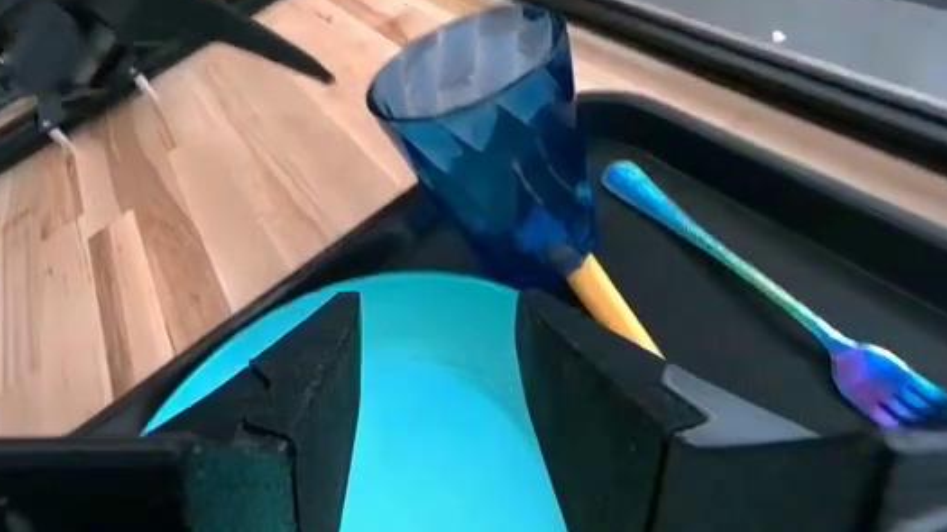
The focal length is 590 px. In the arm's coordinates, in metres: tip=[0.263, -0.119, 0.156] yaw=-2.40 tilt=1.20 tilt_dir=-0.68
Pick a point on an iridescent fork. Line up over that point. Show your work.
Iridescent fork: at (866, 372)
Going straight down, the gripper lands: below the image
Gap right in the image ≈ 0.122 m
Gap up in the image ≈ 0.052 m
Image right, in the arm's axes = (cos(yaw), sin(yaw)) = (cos(-2.40), sin(-2.40)) = (-0.737, -0.675)
Image up, in the arm's axes = (-sin(yaw), cos(yaw)) = (0.675, -0.737)
Move = gap right × image right + gap up × image up = 0.122 × (-0.737, -0.675) + 0.052 × (0.675, -0.737) = (-0.055, -0.121) m
New position = tip + move = (0.263, -0.119) + (-0.055, -0.121) = (0.208, -0.240) m
Distance to move = √((-0.055)² + (-0.121)²) = 0.133 m
Lined up already (within 0.02 m)? 0.133 ≥ 0.02, so no
